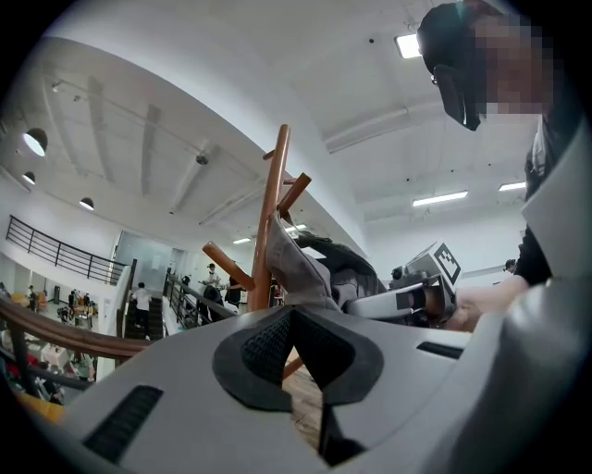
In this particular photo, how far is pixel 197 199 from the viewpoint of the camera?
338.6 cm

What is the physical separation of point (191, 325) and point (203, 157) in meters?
2.517

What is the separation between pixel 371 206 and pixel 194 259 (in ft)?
19.019

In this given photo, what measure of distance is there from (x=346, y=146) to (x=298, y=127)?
82.6 cm

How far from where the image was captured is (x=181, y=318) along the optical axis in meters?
1.969

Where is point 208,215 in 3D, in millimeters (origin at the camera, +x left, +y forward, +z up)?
(2719, 3989, 716)

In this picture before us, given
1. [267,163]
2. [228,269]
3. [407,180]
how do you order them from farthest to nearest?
[407,180] > [267,163] > [228,269]

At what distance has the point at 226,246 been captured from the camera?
4.964 meters

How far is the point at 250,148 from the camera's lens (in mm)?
691

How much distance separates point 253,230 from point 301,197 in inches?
151.77

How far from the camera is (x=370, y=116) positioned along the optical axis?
1.318 m

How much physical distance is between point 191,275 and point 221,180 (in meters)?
3.694

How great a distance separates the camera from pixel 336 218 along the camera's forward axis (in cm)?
150.0

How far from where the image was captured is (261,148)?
69.8 cm

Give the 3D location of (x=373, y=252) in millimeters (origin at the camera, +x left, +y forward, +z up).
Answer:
(-1893, 3094, -349)

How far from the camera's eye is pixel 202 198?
3.352 metres

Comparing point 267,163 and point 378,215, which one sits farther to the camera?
point 378,215

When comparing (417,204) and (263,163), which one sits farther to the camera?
(417,204)

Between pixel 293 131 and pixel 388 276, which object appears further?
pixel 388 276

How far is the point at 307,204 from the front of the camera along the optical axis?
1.211 m

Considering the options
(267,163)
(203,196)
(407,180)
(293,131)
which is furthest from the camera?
(203,196)

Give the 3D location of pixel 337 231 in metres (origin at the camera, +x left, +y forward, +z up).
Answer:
(-0.548, 1.752, 0.076)

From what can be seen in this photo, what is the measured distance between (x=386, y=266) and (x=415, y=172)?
2.037m
